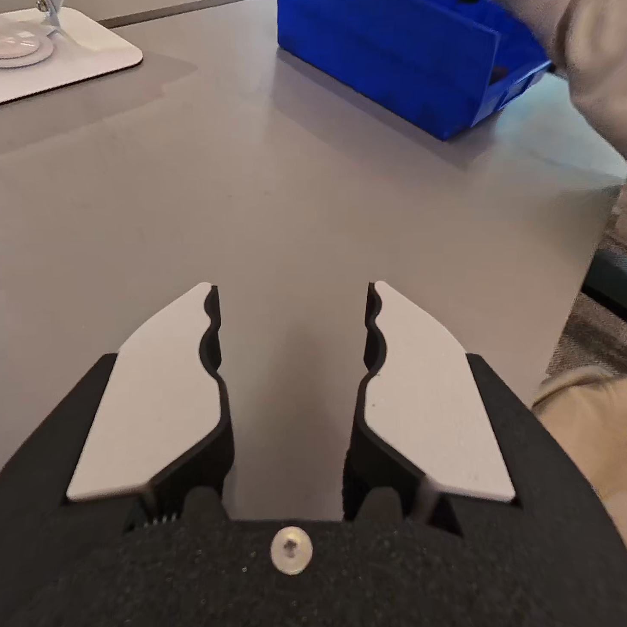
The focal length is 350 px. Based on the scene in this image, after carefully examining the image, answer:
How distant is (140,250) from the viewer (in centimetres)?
23.6

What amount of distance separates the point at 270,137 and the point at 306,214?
11.2 centimetres

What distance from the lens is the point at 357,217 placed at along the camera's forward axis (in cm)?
29.5

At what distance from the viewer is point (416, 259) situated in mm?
279

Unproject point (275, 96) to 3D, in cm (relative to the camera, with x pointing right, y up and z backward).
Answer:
(-4.3, 24.4, -38.2)

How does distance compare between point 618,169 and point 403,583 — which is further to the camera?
point 618,169

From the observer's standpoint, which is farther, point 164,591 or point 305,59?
point 305,59

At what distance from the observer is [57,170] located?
0.864 feet

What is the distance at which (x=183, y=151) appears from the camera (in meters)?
0.30

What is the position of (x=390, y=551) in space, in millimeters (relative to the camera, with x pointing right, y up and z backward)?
(11, -33, -50)

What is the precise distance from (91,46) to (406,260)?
1.364 feet

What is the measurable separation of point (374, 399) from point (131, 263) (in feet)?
0.69

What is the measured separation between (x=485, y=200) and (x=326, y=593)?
1.199 feet

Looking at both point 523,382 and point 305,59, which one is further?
point 305,59

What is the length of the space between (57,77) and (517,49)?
21.04 inches

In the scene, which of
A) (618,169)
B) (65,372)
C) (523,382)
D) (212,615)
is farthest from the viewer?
(618,169)

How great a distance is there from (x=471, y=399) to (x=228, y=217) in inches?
9.24

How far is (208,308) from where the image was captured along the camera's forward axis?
110 mm

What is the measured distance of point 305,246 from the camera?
266mm

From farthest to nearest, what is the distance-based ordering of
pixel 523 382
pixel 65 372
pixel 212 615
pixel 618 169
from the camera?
1. pixel 618 169
2. pixel 523 382
3. pixel 65 372
4. pixel 212 615

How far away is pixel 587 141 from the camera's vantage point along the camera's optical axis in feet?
1.45

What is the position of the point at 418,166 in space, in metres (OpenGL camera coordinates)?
(0.105, 0.149, -0.352)

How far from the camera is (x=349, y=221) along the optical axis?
289 millimetres
